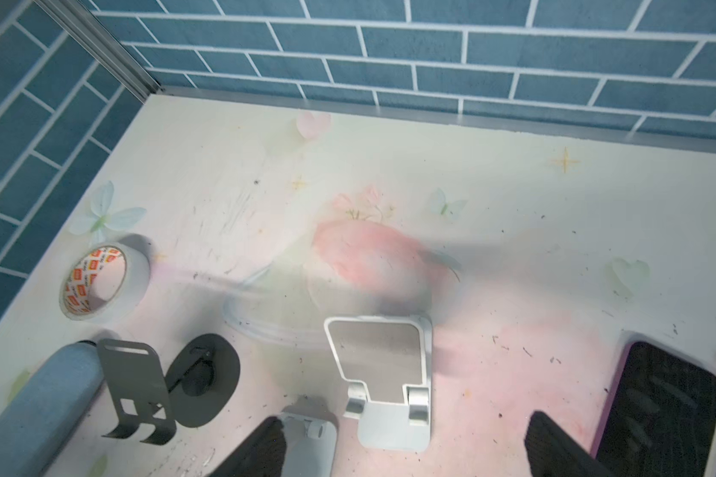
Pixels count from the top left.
The empty white stand at 379,364 lies roughly 11.3 cm from the fingertips.
To line the gripper up with the loaded stand at 309,453, it needs to move 8.0 cm left.
Pointing the TCP at the loaded stand at 309,453 means moving it in the image down.
The gripper's remaining advance to be level with the loaded stand at 309,453 is 10.0 cm.
